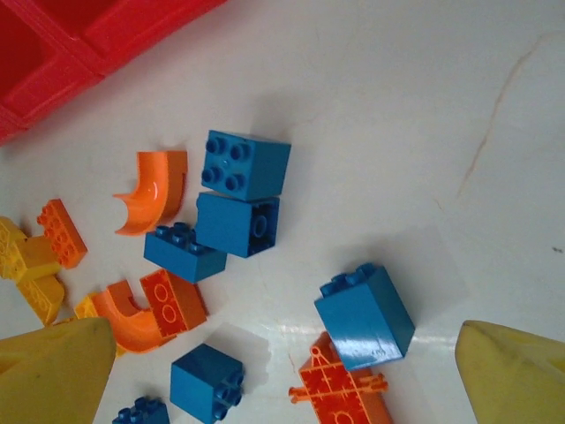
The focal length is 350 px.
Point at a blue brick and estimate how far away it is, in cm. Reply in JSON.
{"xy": [364, 314], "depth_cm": 16.3}
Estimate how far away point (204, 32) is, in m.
0.228
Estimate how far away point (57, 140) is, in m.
0.329
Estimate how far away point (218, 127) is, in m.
0.232
